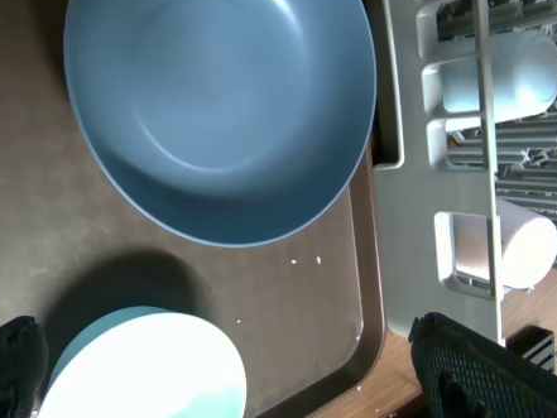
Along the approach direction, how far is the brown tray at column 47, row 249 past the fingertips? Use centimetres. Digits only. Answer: 12.5
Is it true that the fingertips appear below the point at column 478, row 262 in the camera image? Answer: yes
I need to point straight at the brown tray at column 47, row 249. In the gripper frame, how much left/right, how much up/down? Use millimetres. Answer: 101 left, 61 down
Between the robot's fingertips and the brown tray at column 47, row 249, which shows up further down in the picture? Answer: the robot's fingertips
